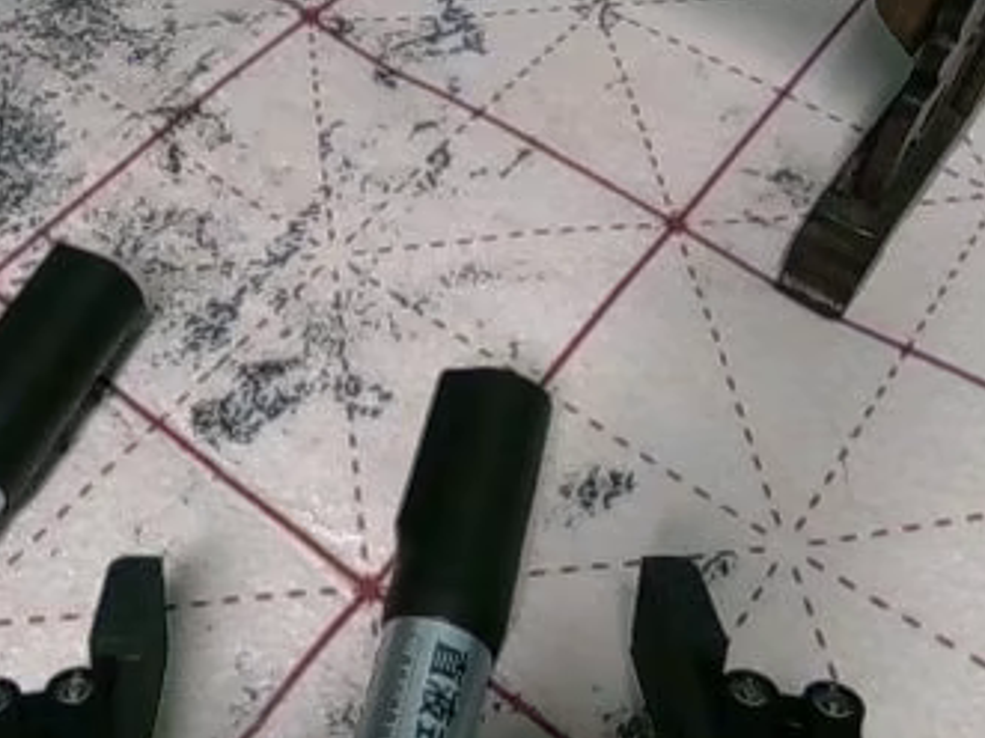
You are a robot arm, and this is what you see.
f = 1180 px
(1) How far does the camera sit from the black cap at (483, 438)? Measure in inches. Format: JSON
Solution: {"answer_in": 7.4}
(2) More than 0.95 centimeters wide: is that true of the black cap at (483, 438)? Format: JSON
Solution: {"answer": true}
